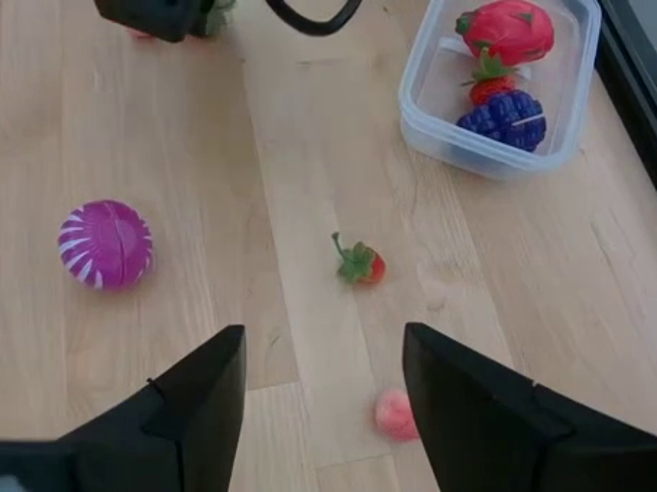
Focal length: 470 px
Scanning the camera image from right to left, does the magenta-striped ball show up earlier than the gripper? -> no
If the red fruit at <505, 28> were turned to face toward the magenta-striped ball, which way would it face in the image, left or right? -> left
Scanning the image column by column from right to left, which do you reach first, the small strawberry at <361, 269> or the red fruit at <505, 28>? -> the red fruit
